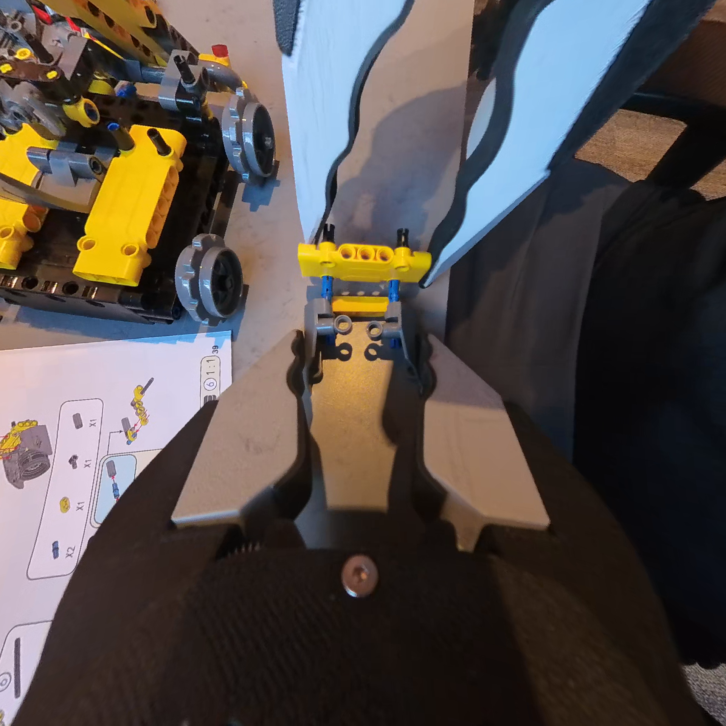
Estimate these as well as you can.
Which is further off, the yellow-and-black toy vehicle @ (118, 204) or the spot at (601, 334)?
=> It's the spot at (601, 334).
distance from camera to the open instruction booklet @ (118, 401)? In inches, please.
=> Roughly 5.6 in.
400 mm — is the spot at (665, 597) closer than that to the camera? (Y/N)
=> Y
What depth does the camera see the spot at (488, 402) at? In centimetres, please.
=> Roughly 9.1 cm.
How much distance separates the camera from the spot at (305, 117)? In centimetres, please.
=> The depth is 9.5 cm.
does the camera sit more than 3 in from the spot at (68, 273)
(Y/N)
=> Y
